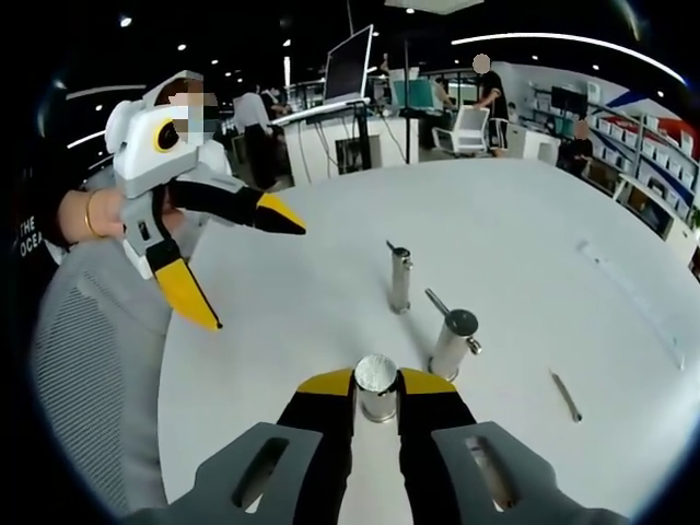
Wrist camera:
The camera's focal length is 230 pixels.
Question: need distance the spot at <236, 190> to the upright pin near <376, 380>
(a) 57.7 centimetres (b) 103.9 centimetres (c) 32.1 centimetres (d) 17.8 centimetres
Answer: d

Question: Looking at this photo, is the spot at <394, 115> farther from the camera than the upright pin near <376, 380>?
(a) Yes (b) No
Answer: a

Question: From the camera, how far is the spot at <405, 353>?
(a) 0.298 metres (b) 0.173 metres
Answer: b

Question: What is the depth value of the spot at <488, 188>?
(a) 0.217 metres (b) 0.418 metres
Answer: b

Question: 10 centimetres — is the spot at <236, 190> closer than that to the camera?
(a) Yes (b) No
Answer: b

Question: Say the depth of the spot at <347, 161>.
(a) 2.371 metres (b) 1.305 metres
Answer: a

